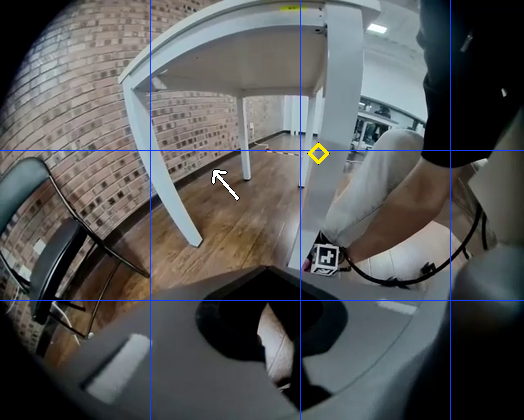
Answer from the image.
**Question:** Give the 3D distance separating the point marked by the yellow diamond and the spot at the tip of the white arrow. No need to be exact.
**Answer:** 53 inches

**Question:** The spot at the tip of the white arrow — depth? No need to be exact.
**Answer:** 52 inches

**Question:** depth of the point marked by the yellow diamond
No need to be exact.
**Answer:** 7 inches

